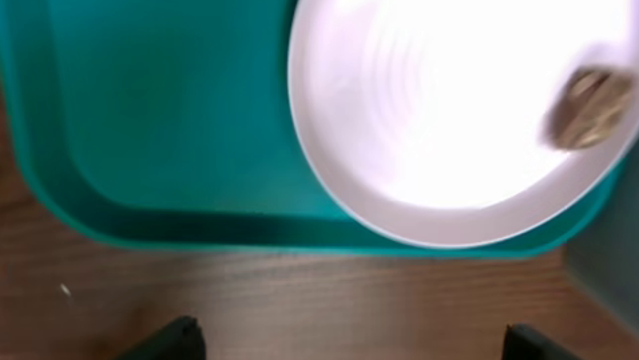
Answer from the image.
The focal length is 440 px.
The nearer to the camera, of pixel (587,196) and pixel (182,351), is pixel (182,351).
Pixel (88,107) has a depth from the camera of 20.7cm.
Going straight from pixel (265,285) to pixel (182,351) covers 17.9cm.
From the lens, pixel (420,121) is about 22.1cm away.
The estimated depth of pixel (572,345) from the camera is 31.2cm.
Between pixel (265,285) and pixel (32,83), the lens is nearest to pixel (32,83).
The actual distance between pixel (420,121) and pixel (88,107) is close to 15.8cm.
